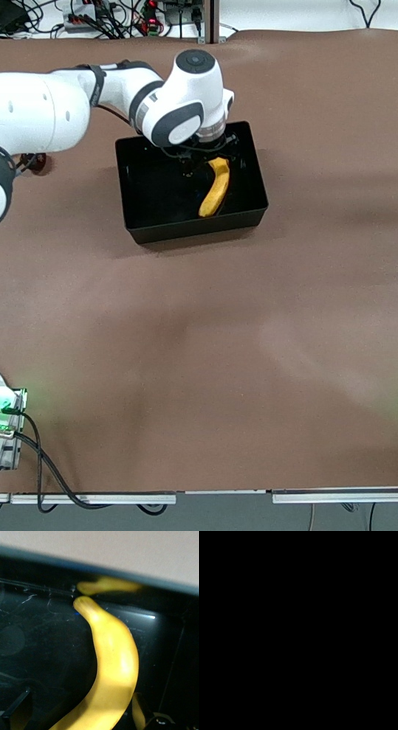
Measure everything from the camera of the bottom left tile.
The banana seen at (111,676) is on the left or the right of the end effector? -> From what I can see, right.
